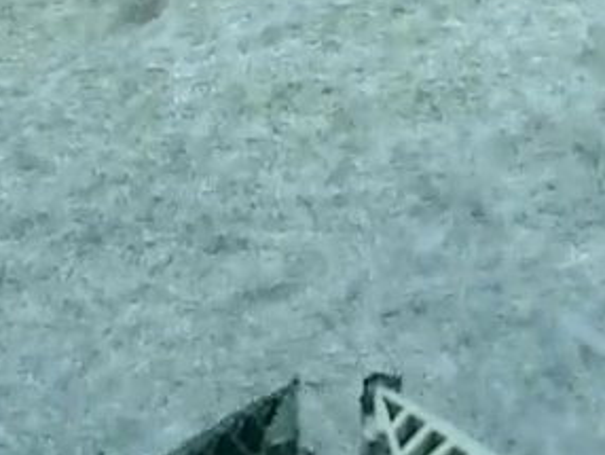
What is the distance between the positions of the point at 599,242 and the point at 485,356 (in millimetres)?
37

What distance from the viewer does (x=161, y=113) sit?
0.240 m

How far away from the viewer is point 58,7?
0.877 ft

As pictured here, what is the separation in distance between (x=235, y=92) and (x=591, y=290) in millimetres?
100

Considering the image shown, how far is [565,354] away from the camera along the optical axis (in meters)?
0.190

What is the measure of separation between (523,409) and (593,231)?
44 mm

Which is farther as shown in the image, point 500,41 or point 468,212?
point 500,41

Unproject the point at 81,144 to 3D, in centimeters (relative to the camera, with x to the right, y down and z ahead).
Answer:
(-5.4, -2.0, 23.9)

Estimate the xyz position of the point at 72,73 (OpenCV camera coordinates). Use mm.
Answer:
(-59, -40, 253)

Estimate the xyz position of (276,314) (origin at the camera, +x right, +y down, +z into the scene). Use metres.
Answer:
(-0.006, 0.019, 0.206)

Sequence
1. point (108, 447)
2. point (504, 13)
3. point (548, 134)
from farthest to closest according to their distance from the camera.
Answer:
point (504, 13) > point (548, 134) > point (108, 447)

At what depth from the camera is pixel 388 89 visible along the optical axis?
0.765ft

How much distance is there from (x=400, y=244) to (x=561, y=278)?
0.036m

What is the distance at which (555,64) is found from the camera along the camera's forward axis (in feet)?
0.754

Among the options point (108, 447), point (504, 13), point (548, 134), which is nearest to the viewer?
point (108, 447)

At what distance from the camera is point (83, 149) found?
0.239m

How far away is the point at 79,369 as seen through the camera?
20.6cm

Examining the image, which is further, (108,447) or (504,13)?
(504,13)

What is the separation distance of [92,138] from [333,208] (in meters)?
0.065

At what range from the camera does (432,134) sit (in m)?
0.225

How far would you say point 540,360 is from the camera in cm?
19.0
